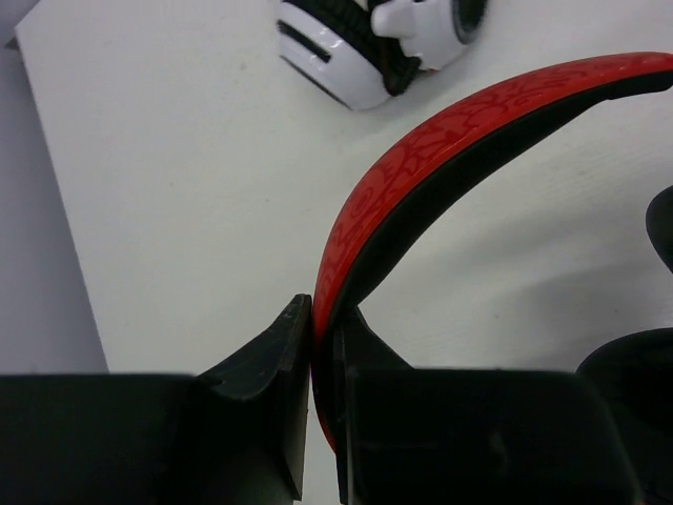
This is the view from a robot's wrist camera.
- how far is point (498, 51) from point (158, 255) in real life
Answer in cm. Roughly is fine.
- approx 38 cm
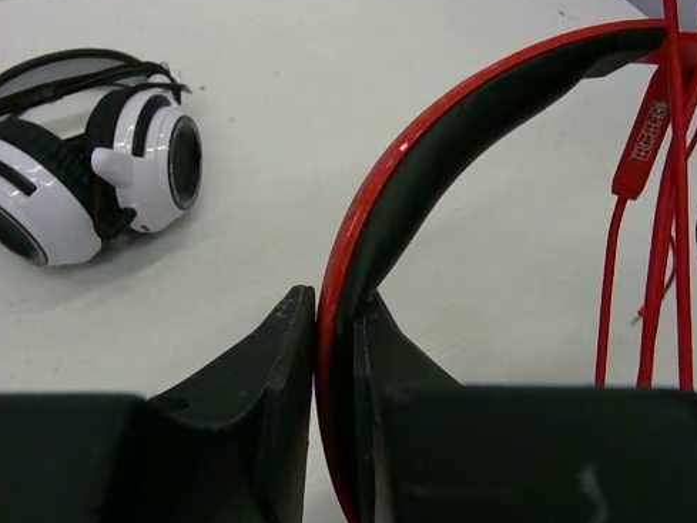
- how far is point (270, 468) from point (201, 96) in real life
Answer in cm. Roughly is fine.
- approx 47 cm
